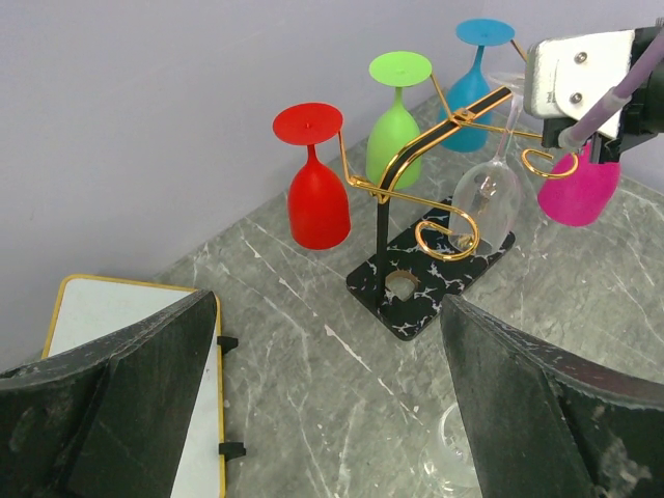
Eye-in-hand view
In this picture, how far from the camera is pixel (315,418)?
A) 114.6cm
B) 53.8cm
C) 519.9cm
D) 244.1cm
B
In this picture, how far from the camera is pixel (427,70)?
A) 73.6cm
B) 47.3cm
B
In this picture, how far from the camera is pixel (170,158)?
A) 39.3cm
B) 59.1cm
B
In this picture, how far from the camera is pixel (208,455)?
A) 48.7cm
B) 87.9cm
A
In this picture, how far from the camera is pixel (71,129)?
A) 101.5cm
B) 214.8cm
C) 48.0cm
C
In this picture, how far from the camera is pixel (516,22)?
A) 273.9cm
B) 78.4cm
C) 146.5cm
B
